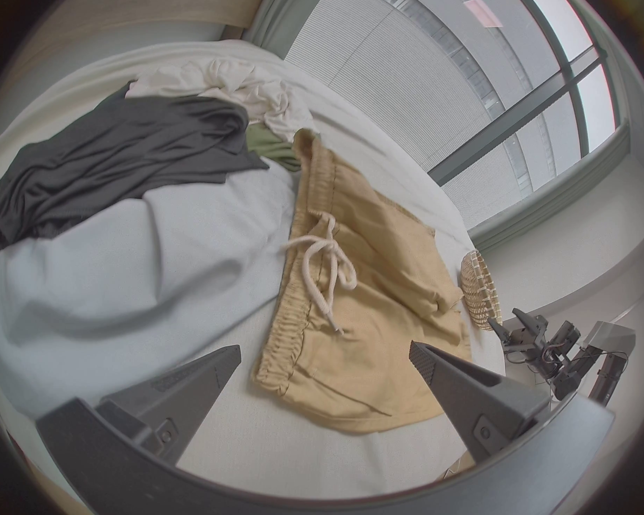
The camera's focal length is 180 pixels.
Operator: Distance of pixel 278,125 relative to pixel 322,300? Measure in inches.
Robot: About 10.6 inches apart.
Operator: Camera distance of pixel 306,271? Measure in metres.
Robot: Depth: 0.171 metres.
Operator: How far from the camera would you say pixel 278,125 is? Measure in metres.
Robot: 0.242 metres from the camera.
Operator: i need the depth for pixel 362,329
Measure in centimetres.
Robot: Roughly 19.3 centimetres.
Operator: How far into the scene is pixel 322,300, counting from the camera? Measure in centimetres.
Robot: Roughly 16.8 centimetres from the viewpoint.
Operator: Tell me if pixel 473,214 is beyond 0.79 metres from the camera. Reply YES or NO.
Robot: YES
